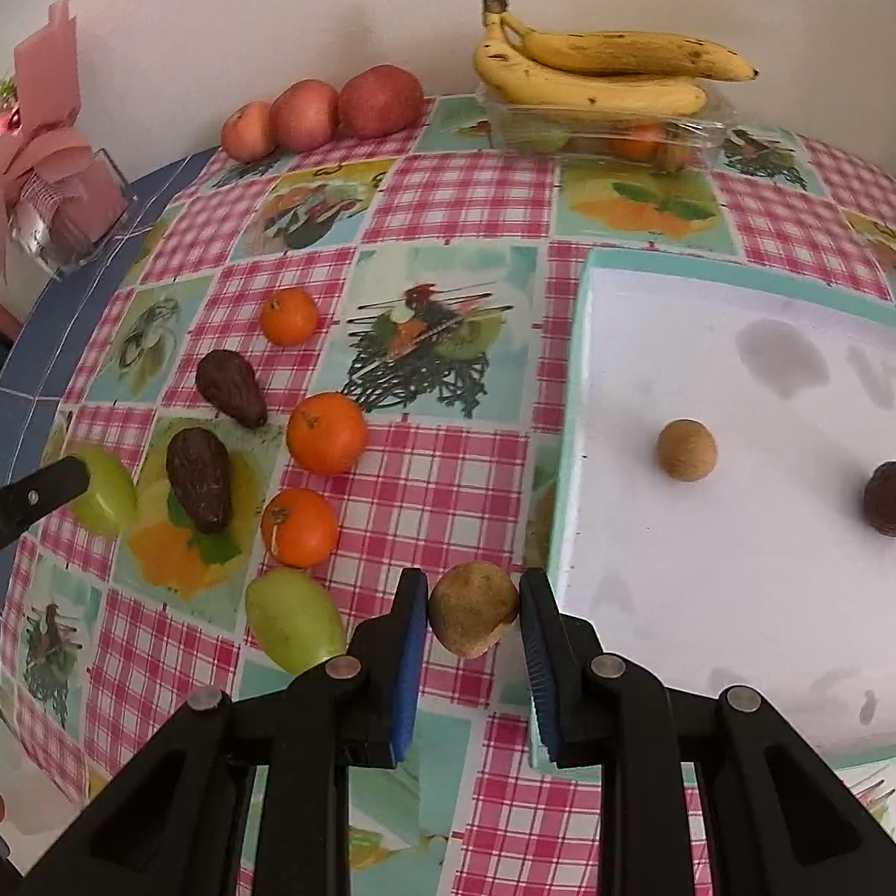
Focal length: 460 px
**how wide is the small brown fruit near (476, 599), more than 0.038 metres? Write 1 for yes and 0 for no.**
0

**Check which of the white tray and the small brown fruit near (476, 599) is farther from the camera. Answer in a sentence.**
The white tray sits farther back.

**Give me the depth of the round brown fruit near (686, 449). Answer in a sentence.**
That's 0.169 metres.

